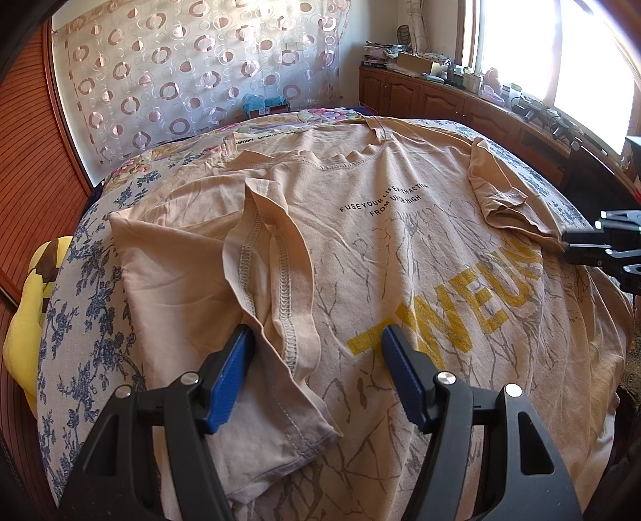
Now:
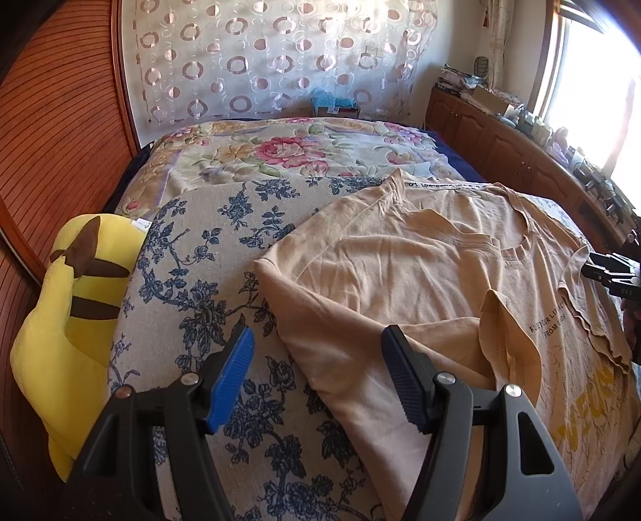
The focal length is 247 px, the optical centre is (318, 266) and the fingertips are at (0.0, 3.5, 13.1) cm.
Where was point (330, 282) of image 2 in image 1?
[154, 216]
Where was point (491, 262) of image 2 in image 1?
[293, 168]
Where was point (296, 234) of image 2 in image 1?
[143, 197]
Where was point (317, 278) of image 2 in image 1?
[148, 218]
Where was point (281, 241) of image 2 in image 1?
[135, 204]
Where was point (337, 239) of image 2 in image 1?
[169, 192]
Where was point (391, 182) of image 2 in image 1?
[223, 144]
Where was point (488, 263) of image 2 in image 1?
[288, 170]
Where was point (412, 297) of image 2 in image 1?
[205, 210]
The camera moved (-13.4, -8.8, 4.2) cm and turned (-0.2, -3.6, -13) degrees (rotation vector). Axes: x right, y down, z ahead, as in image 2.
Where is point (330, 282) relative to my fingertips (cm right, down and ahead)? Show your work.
In image 1: (154, 216)
Lens distortion: too large to triangulate
Estimated depth ≈ 15.3 cm
Right of the camera = (x - centre x) * depth / focal length = (330 - 318) * 15.3 / 247 = 0.7 cm
Down from the camera = (y - centre y) * depth / focal length = (282 - 266) * 15.3 / 247 = 1.0 cm
Offset = (right, down, depth) - fingertips = (0.7, 1.0, 15.3) - (0.0, 3.5, 13.1) = (0.7, -2.5, 2.2) cm
Would the fingertips close on that exact spot? no
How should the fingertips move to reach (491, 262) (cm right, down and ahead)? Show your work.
In image 1: (293, 168)
Lens distortion: too large to triangulate
Estimated depth ≈ 17.1 cm
Right of the camera ≈ 14.6 cm
Down from the camera ≈ -0.3 cm
Offset = (right, down, depth) - fingertips = (14.6, -0.3, 17.1) - (0.0, 3.5, 13.1) = (14.6, -3.8, 4.0) cm
Would the fingertips close on that exact spot? no
